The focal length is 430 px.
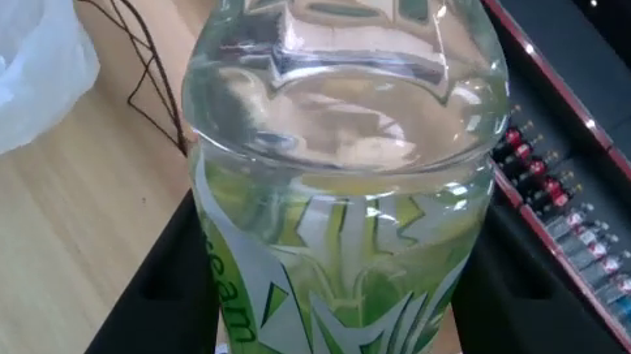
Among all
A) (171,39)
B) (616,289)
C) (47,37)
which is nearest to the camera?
(47,37)

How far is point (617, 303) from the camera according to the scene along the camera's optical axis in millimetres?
1721

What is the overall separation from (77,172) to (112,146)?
5.8cm

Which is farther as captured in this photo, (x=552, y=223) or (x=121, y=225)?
(x=552, y=223)

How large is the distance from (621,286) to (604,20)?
3.726 ft

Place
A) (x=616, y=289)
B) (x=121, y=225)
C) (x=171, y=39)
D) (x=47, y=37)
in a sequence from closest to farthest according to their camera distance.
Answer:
(x=47, y=37) → (x=121, y=225) → (x=171, y=39) → (x=616, y=289)

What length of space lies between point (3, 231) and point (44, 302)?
0.161ft

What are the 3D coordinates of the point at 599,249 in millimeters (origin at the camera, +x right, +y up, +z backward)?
(1145, -294, -1745)

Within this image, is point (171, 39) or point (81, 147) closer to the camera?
point (81, 147)

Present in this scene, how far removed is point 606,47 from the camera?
72.97 inches

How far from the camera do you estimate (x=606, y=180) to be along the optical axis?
1767 mm

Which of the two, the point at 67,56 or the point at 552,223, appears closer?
the point at 67,56

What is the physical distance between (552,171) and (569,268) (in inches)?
15.71

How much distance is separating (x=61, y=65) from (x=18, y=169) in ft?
0.280

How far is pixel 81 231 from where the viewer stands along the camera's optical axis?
0.279 meters

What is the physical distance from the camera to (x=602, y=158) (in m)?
1.732

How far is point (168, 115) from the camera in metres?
0.483

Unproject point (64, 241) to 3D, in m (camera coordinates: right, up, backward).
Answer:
(-0.159, -0.041, -0.264)

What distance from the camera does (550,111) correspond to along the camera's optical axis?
180.8 centimetres

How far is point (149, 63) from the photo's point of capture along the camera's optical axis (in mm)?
506

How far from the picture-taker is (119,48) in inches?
19.22

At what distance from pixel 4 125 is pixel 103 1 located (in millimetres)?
373

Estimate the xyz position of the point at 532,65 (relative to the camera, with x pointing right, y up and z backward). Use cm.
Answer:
(87.8, 45.0, -176.5)
